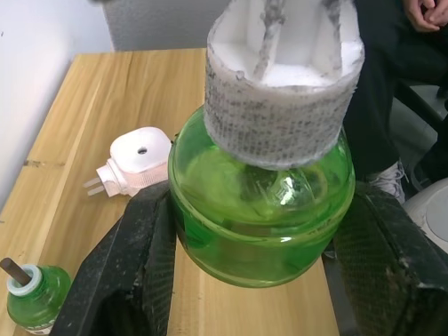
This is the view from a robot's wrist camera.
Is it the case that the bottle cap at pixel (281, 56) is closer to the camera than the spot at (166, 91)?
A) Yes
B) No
A
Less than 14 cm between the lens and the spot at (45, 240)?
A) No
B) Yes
A
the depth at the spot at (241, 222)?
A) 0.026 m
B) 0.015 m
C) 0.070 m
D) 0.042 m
C
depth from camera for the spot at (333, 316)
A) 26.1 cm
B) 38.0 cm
A
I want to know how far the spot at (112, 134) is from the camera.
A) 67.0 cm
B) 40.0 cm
B
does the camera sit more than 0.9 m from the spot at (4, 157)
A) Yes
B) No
B
